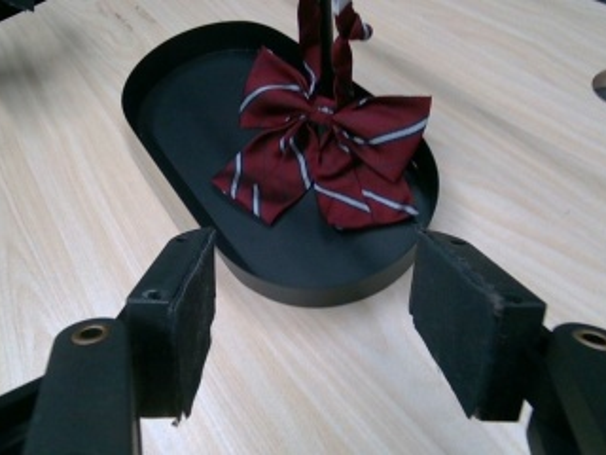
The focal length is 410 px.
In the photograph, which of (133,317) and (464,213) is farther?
(464,213)

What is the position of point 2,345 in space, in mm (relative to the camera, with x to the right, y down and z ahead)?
(-196, 78, 254)

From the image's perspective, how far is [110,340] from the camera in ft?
0.205

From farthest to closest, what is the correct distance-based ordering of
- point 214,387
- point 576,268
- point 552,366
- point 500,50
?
point 500,50 → point 576,268 → point 214,387 → point 552,366

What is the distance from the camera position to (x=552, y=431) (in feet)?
0.214

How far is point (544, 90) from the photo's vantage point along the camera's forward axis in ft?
1.093

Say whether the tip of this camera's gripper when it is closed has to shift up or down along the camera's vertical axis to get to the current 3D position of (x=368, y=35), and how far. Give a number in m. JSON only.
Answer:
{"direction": "up", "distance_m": 0.110}

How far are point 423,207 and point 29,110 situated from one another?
379 millimetres

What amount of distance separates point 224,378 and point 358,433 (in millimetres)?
79

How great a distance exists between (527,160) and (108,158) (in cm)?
32.4

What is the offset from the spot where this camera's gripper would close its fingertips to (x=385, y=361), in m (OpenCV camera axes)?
(0.044, 0.068, 0.119)

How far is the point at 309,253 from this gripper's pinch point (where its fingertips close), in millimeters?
158

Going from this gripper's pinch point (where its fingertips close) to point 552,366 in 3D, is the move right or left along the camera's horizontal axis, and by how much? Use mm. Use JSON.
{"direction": "right", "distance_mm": 38}

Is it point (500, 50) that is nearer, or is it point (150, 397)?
point (150, 397)

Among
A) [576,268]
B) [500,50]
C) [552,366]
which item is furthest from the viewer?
[500,50]

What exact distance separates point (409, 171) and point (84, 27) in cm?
41.6

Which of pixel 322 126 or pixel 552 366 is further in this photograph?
pixel 322 126

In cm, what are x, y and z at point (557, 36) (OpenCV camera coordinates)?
(21.7, -16.3, 36.6)

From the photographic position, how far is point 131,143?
1.135ft

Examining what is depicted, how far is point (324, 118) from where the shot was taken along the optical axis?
10.81 inches

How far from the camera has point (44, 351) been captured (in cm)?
25.0

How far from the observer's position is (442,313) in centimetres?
8.7

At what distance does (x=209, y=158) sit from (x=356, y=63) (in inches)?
6.33

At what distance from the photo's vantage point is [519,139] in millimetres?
309

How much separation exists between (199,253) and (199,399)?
171mm

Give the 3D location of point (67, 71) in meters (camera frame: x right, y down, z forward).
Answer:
(-0.250, -0.166, 0.416)

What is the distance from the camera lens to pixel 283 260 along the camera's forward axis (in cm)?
26.9
